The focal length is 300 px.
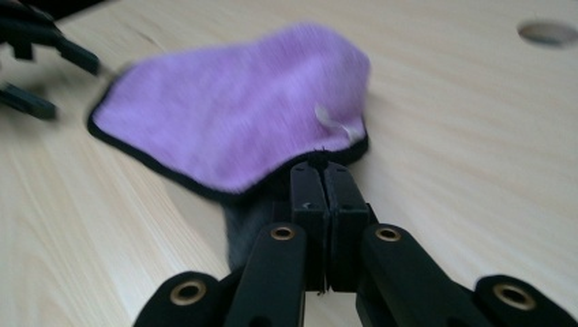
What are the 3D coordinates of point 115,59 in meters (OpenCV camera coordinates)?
(-0.213, -0.128, 0.362)

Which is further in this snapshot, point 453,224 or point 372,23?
point 372,23

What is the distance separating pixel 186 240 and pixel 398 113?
18.6cm

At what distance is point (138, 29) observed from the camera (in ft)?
1.334

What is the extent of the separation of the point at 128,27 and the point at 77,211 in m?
0.305

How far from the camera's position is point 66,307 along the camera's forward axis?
0.577ft

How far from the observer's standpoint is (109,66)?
35.2 cm

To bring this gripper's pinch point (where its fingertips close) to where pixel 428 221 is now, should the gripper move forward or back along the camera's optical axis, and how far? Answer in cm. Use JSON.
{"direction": "forward", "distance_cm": 6.8}

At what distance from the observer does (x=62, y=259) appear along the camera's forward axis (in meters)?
0.197

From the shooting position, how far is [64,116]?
30.0 cm

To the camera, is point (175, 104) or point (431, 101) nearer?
point (431, 101)

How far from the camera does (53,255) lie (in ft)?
0.654

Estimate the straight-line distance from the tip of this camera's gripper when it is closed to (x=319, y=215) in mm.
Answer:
36

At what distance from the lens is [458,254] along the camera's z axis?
0.544ft

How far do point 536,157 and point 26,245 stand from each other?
356 mm

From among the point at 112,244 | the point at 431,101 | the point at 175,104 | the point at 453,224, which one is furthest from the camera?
the point at 175,104

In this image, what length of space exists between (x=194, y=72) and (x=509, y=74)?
0.276m

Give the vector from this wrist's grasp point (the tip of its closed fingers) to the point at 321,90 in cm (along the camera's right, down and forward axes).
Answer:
(1.2, -5.3, 7.7)

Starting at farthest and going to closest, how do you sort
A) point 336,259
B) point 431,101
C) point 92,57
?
point 92,57, point 431,101, point 336,259

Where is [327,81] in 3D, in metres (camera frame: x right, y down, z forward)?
(0.025, -0.053, 0.190)

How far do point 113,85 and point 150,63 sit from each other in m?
0.048

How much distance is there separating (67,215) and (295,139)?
180mm

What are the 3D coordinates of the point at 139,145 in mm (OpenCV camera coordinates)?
(-126, -15, 249)

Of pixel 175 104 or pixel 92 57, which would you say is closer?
pixel 175 104

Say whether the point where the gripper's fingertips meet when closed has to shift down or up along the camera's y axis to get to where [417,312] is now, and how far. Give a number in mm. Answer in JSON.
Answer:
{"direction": "down", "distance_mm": 18}

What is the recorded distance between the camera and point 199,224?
200 mm

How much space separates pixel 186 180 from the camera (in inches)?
8.61
